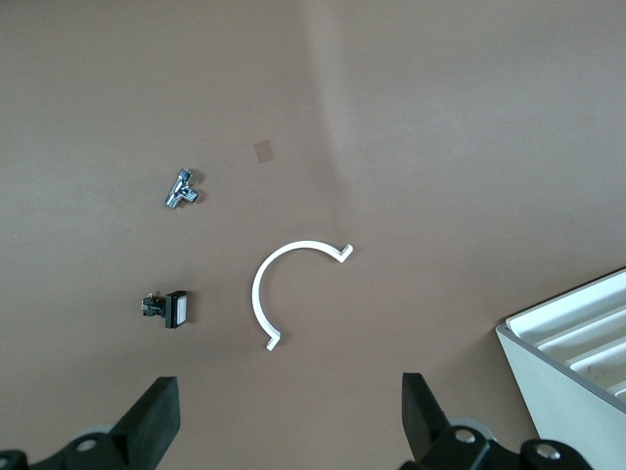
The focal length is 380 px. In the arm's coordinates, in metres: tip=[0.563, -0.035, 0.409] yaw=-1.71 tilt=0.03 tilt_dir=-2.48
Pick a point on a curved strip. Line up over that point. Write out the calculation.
Curved strip: at (316, 245)
Spot straight below the gripper: (303, 250)
Gap right in the image ≈ 0.020 m
Gap up in the image ≈ 0.008 m
Image right, in the arm's axes = (cos(yaw), sin(yaw)) = (cos(-1.71), sin(-1.71)) = (-0.139, -0.990)
Image up, in the arm's axes = (-sin(yaw), cos(yaw)) = (0.990, -0.139)
Move = gap right × image right + gap up × image up = 0.020 × (-0.139, -0.990) + 0.008 × (0.990, -0.139) = (0.005, -0.021) m
New position = tip + move = (0.563, -0.035) + (0.005, -0.021) = (0.568, -0.056) m
Length of the move = √(0.005² + (-0.021)²) = 0.022 m
Already lined up (within 0.02 m)? 0.022 ≥ 0.02, so no
